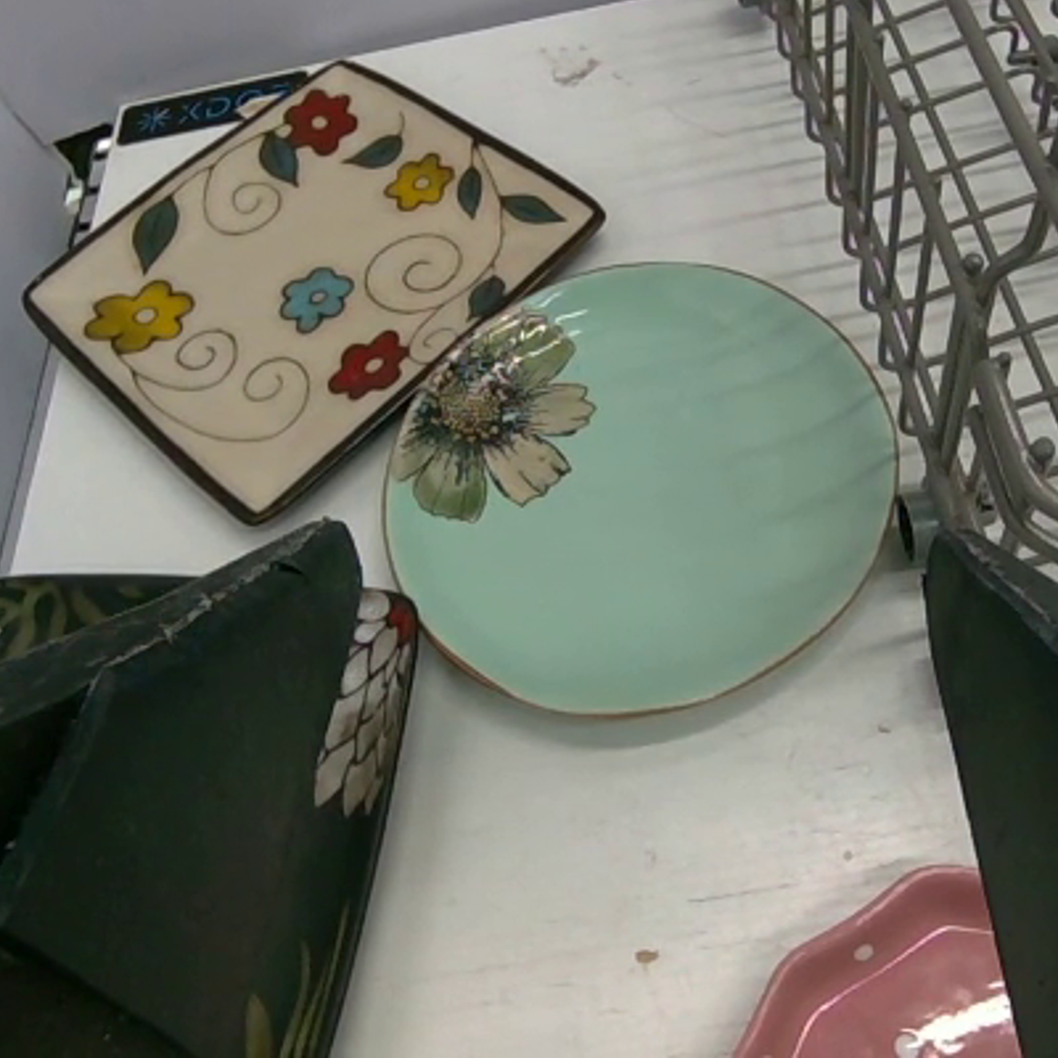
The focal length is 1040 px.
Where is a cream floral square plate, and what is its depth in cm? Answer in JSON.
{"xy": [273, 297], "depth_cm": 49.1}
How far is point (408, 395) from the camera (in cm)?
44.9
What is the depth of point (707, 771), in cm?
35.1
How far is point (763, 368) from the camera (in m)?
0.429
